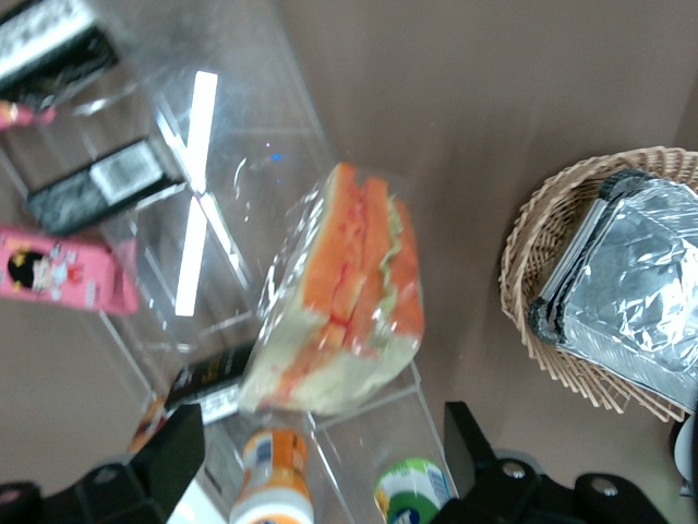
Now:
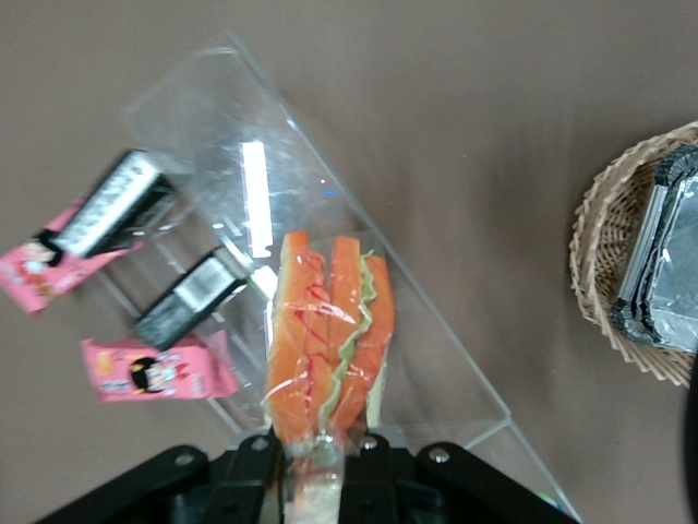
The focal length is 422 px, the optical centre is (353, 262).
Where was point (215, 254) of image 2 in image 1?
[147, 139]
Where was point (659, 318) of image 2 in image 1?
[567, 323]
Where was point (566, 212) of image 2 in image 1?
[511, 207]
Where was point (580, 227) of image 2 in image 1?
[521, 223]
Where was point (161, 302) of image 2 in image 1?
[68, 180]
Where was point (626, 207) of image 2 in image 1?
[564, 216]
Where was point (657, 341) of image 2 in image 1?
[561, 342]
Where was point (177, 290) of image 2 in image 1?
[91, 171]
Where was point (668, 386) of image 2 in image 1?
[557, 386]
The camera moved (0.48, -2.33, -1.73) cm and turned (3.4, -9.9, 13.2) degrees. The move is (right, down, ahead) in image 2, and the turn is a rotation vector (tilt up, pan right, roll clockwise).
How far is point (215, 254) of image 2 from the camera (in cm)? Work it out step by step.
Same point in image 1: (147, 139)
Lens distortion: small
Without the rotation = (147, 139) rotated by (-3.4, 9.9, -13.2) degrees = (215, 211)
Shift in y = 211 - 254 = -43 px
Pixels from centre = 211 - 262 = -51 px
Depth = (focal length * move down - pixels from centre * move ahead) / shift = (422 * (-2.33) - (-51) * (-1.73)) / (-43) = (-983.26 - 88.23) / (-43) = -1071.49 / (-43) = 24.9 cm
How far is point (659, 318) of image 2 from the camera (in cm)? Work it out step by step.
Same point in image 1: (567, 323)
Lens distortion: small
Without the rotation = (567, 323) rotated by (-3.4, 9.9, -13.2) degrees = (683, 291)
Shift in y = 291 - 318 = -27 px
Pixels from centre = 291 - 262 = 29 px
Depth = (focal length * move down - pixels from centre * move ahead) / shift = (422 * (-2.33) - 29 * (-1.73)) / (-27) = (-983.26 - (-50.17)) / (-27) = -933.09 / (-27) = 34.6 cm
